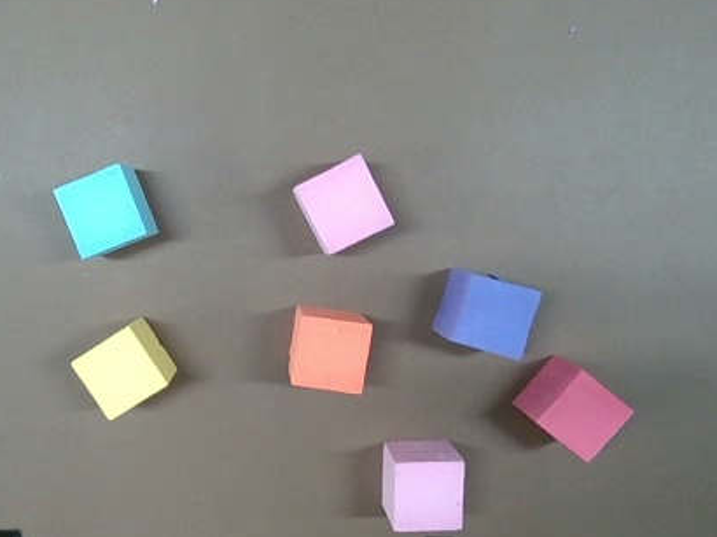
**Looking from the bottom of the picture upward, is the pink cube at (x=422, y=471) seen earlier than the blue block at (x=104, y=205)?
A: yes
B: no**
A

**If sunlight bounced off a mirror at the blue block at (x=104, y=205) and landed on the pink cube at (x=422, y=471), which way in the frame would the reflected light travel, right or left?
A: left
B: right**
B

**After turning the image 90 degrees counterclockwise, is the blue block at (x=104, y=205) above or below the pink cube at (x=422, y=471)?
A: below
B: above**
A

